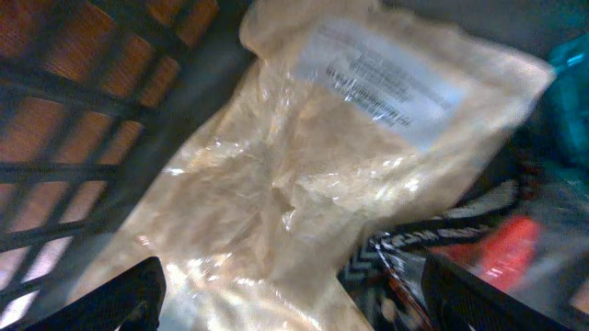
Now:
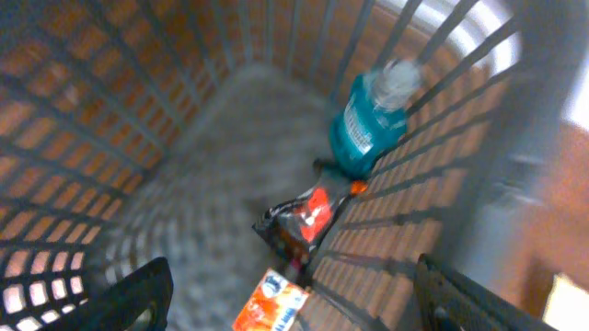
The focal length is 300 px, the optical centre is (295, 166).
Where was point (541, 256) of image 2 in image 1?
out of view
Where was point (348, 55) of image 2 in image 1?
out of view
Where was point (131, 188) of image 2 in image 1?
[81, 209]
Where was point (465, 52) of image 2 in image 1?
out of view
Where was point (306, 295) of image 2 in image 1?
out of view
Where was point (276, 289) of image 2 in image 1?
out of view
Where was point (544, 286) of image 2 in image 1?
out of view
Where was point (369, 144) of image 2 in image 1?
out of view
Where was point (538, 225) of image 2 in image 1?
out of view
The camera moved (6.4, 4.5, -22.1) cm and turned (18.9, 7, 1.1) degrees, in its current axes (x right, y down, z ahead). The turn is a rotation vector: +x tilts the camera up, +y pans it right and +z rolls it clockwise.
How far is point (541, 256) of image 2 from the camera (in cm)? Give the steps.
In image 1: out of view, so can't triangulate
Estimated depth ≈ 40.9 cm
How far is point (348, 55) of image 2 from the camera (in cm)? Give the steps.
In image 1: out of view, so can't triangulate
Estimated depth ≈ 32.6 cm
